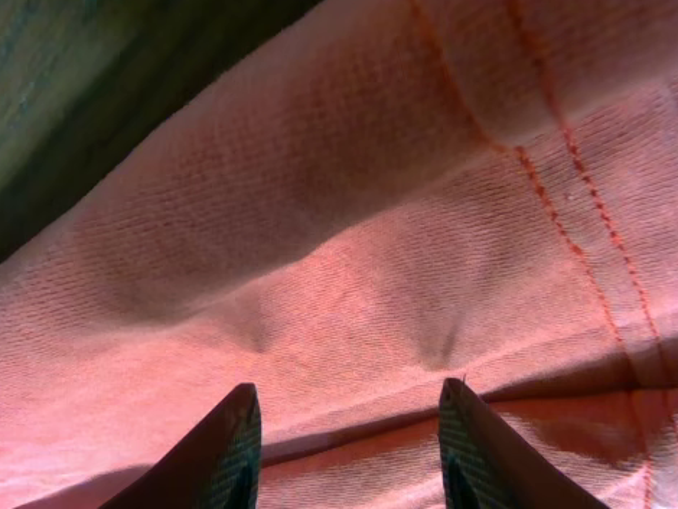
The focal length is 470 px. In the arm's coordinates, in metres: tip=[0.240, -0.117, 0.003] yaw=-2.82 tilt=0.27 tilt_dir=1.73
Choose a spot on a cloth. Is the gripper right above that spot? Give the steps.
Cloth: at (326, 286)
Where the gripper would land: (348, 371)
Offset right in the picture ≈ -0.005 m
Offset up in the picture ≈ 0.024 m
Picture right, in the arm's axes = (cos(yaw), sin(yaw)) = (cos(-2.82), sin(-2.82)) = (-0.949, -0.316)
Picture up, in the arm's axes = (-sin(yaw), cos(yaw)) = (0.316, -0.949)
Move = offset right × picture right + offset up × picture up = -0.005 × (-0.949, -0.316) + 0.024 × (0.316, -0.949) = (0.012, -0.021) m
Goal = tip + move = (0.240, -0.117) + (0.012, -0.021) = (0.252, -0.138) m
Distance to move = √(0.012² + (-0.021)²) = 0.024 m
Lined up (within 0.02 m)? 0.024 ≥ 0.02, so no
